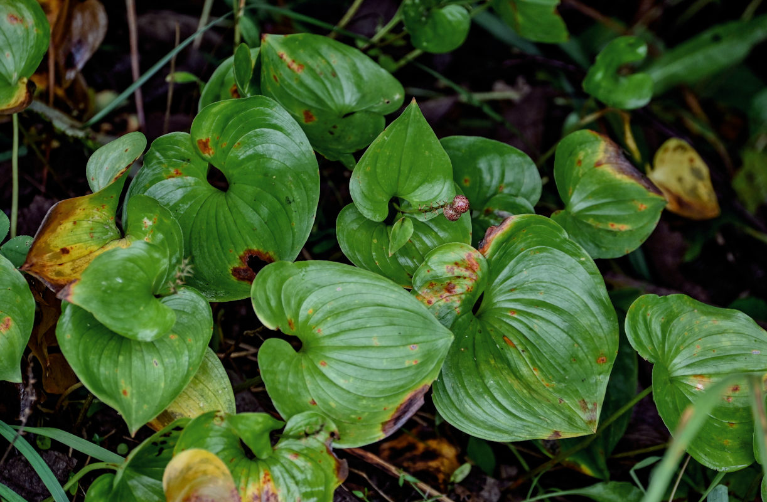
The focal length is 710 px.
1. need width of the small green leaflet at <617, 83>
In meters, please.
0.028 metres
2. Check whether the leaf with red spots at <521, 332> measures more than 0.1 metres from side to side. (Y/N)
N
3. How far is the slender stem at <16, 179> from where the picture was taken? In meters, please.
0.264 metres
